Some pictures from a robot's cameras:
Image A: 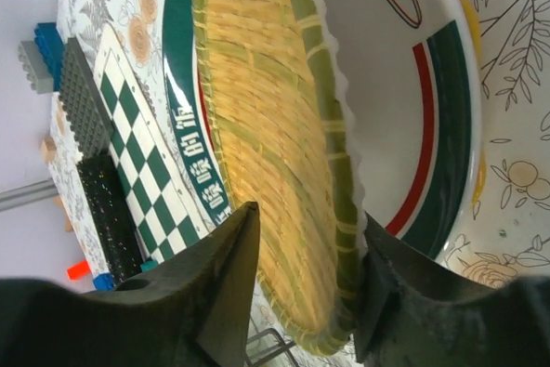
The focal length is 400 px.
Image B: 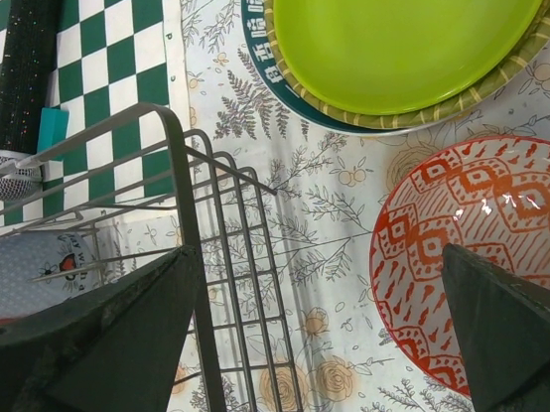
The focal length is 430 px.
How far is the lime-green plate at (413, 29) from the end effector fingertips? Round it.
around 6 inches
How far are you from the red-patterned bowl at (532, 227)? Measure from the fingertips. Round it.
around 5 inches
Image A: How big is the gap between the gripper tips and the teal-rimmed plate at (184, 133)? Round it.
around 5 inches
